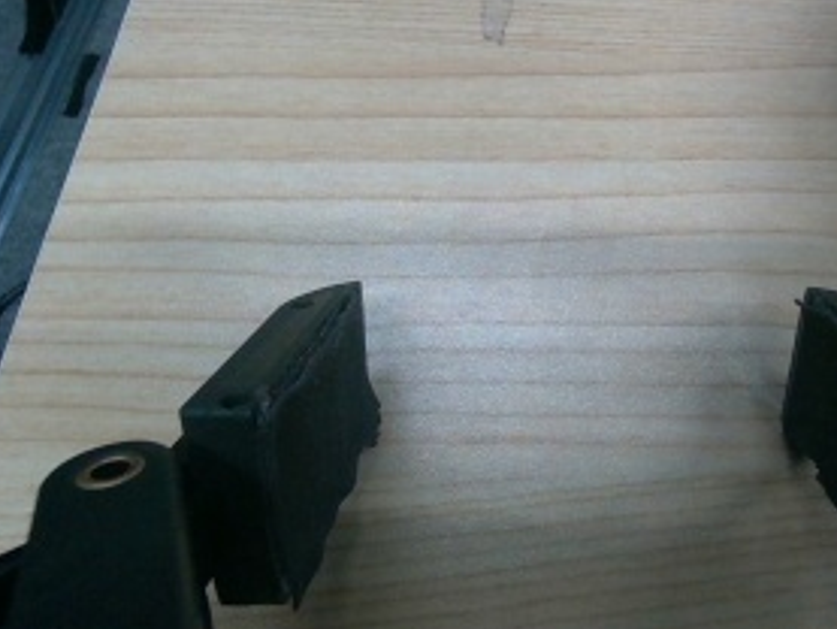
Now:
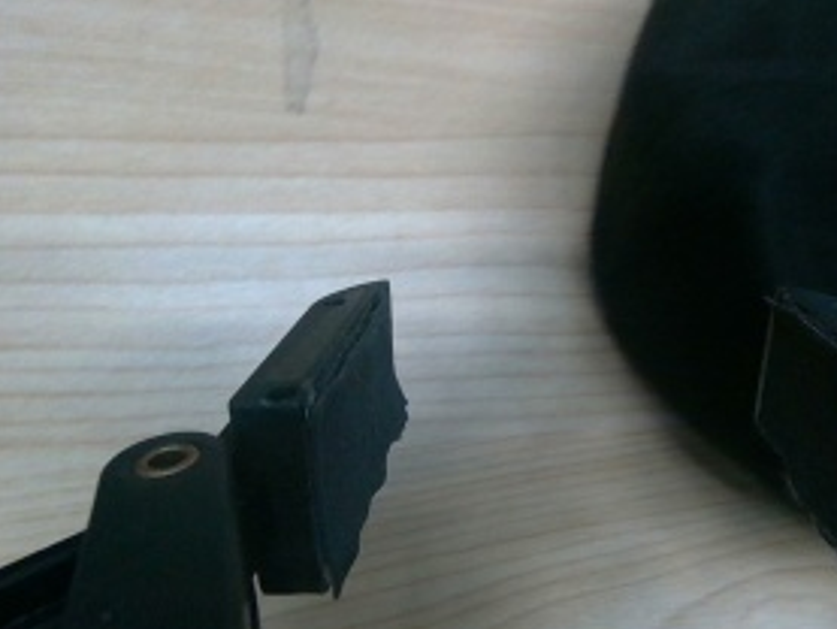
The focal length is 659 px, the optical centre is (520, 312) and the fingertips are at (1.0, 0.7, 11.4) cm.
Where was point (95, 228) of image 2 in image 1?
[257, 176]
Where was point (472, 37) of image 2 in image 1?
out of view
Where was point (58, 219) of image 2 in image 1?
[218, 166]
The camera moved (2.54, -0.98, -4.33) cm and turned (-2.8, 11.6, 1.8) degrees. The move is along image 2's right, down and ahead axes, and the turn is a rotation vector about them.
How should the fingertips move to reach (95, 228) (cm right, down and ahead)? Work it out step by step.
Same point in image 1: (257, 176)
Lens distortion: small
Without the rotation = (257, 176) rotated by (2.8, -11.6, -1.8) degrees = (76, 136)
Shift in y = 136 − 228 = -92 px
Pixels from centre = 136 − 312 = -176 px
Depth = (focal length × move down − pixels from centre × move ahead) / shift = (659 × (-0.98) − (-176) × (-4.33)) / (-92) = (-645.82 − 762.08) / (-92) = -1407.9 / (-92) = 15.3 cm
Right of the camera = (x − centre x) × depth / focal length = (95 − 520) × 15.3 / 659 = -9.9 cm
Down from the camera = (y − centre y) × depth / focal length = (228 − 312) × 15.3 / 659 = -2.0 cm
From the fingertips = (right, down, depth) − fingertips = (-9.9, -2.0, 15.3) − (1.0, 0.7, 11.4) = (-10.9, -2.7, 3.9) cm
Between the fingers? no
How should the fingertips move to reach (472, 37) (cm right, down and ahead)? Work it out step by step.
Same point in image 1: out of view, so can't triangulate
Depth by eye ≈ 19.8 cm
Right of the camera = (x − centre x) × depth / focal length = (472 − 520) × 19.8 / 659 = -1.4 cm
Down from the camera = (y − centre y) × depth / focal length = (37 − 312) × 19.8 / 659 = -8.3 cm
From the fingertips = (right, down, depth) − fingertips = (-1.4, -8.3, 19.8) − (1.0, 0.7, 11.4) = (-2.4, -9.0, 8.4) cm
Between the fingers? no
